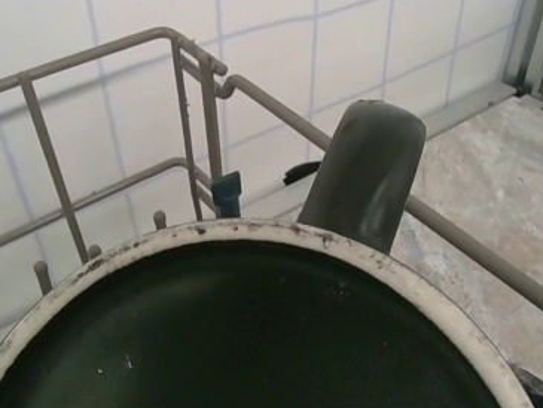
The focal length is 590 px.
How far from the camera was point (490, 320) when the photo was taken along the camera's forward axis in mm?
326

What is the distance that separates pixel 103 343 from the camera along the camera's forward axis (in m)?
0.079

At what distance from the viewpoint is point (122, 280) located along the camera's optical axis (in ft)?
0.257

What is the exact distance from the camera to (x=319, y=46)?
0.394 m

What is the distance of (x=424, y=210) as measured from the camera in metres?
0.155

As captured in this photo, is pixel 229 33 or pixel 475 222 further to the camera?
pixel 475 222

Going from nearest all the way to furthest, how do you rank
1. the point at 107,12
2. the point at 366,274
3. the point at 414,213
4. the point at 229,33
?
1. the point at 366,274
2. the point at 414,213
3. the point at 107,12
4. the point at 229,33

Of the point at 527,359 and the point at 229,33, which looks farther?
the point at 229,33

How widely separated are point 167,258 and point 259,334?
0.016 m

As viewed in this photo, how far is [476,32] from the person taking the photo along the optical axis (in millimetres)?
491

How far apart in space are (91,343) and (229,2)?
0.288m

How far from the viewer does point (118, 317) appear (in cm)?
7.9

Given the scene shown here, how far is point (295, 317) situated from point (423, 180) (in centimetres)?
35.4

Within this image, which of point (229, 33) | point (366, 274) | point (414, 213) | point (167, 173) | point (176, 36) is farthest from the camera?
point (167, 173)

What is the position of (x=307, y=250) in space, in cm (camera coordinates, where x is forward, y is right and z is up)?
(7.7, 0.5, -0.6)

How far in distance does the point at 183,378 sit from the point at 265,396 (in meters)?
0.011

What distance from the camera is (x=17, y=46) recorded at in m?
0.273

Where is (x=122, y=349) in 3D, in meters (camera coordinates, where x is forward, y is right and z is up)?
(0.079, -0.020, -0.020)

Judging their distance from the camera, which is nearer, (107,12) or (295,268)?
(295,268)

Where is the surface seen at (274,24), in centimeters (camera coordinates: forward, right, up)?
(36.1, 0.2, 11.1)

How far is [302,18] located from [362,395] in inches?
12.85

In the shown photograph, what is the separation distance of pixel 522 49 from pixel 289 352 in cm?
51.8

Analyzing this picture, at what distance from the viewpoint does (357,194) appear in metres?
0.095
